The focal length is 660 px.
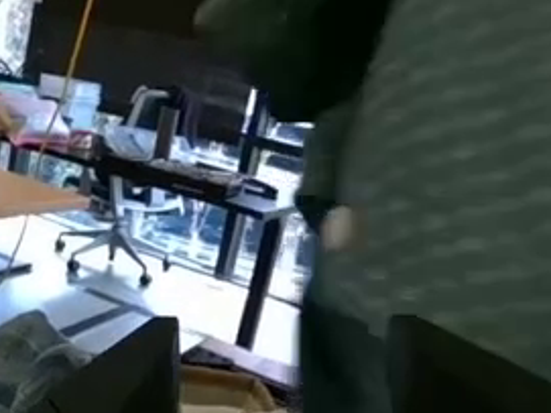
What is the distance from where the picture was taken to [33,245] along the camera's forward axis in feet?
11.483

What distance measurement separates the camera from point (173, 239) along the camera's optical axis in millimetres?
3647

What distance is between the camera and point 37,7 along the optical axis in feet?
11.898

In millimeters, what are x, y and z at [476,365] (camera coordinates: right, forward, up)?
(25, 84, -20)

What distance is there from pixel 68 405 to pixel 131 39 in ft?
12.080

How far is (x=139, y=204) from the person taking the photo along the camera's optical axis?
3.640 m

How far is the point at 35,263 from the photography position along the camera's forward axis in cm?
338.6

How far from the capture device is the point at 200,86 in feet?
11.468

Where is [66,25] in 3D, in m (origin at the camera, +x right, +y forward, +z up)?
(-1.169, 3.601, 1.006)

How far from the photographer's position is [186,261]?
11.958ft

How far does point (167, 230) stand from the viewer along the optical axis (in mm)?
3655

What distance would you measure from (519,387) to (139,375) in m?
0.044

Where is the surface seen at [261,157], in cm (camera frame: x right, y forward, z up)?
(-8.3, 350.0, 25.4)

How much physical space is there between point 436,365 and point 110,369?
0.134 ft

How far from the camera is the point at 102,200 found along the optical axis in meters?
3.530

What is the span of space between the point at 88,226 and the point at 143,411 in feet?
12.118
